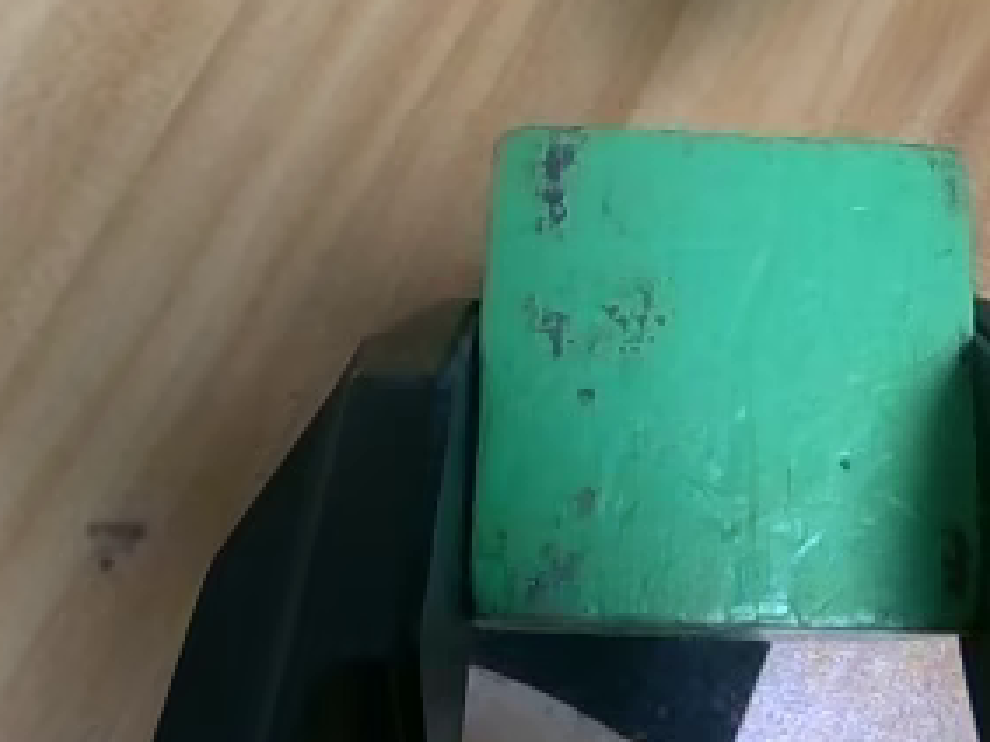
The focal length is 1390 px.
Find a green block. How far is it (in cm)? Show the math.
Location: (725, 320)
Edge pixels: (725, 138), (725, 628)
Span in pixels = 628 - 138 = 490 px
Physical span ≈ 4.0 cm
Depth = focal length * physical span / span in pixels = 1390 * 4.0 / 490 = 11.3 cm
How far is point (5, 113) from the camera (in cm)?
19.2
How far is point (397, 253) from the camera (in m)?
0.194
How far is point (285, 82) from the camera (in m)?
0.199
